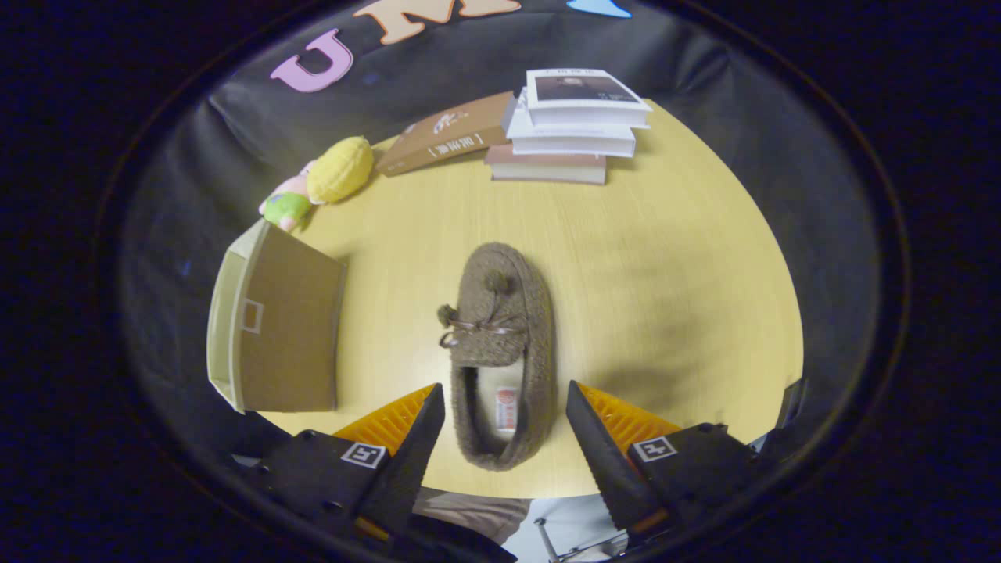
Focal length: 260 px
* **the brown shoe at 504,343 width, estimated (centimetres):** 9
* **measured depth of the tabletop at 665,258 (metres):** 0.24
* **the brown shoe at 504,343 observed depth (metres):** 0.19
